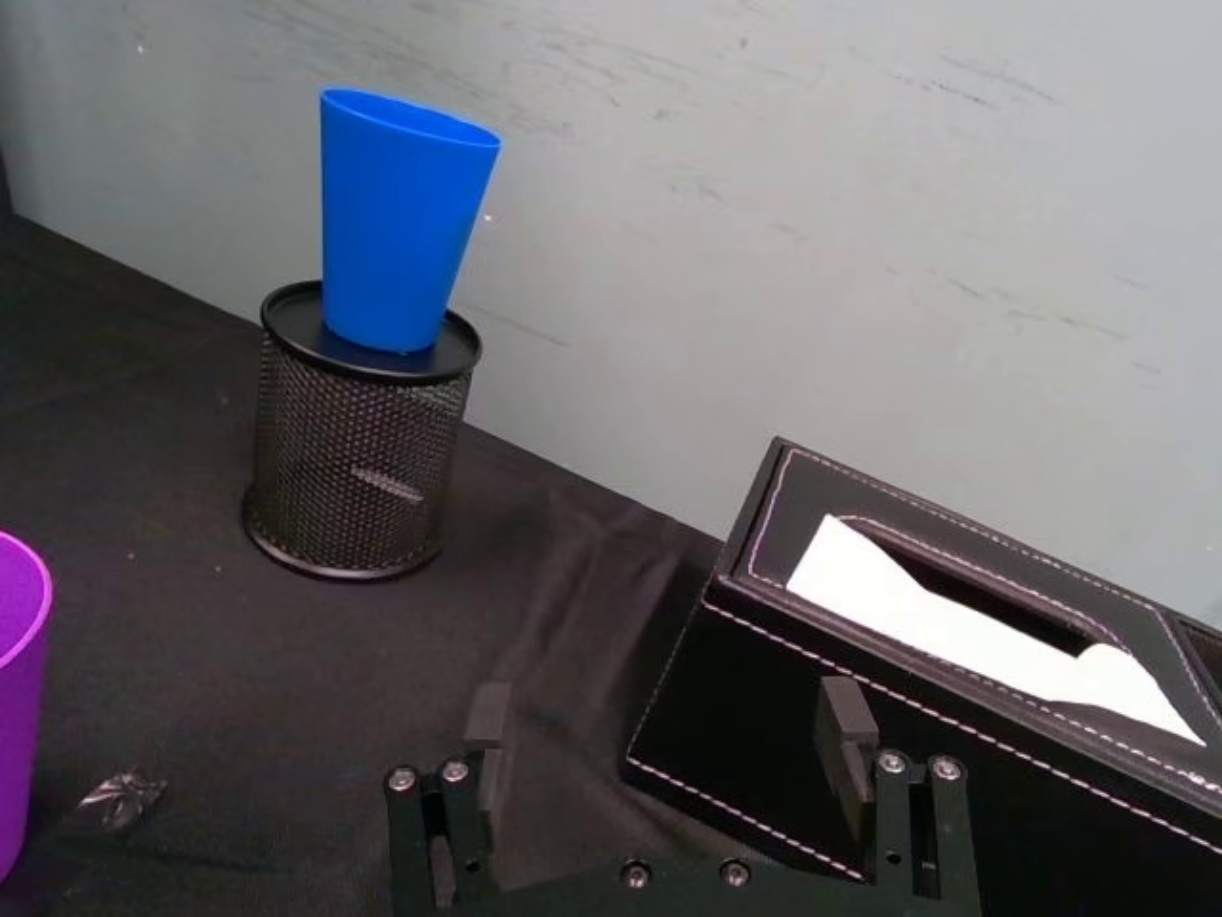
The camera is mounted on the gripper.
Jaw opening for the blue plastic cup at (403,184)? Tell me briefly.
Best guess: 5.1 cm.
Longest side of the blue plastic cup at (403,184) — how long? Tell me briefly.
It's about 9.4 cm long.
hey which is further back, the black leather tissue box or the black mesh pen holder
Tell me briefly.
Farther: the black mesh pen holder
